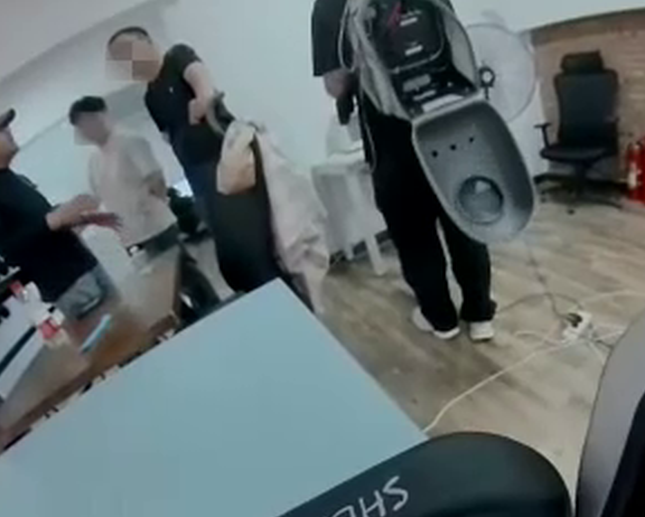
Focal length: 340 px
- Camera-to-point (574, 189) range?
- It's about 242.2 cm away.
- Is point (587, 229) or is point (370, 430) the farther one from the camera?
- It would be point (587, 229).
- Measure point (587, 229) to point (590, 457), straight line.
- Around 233.8 cm.
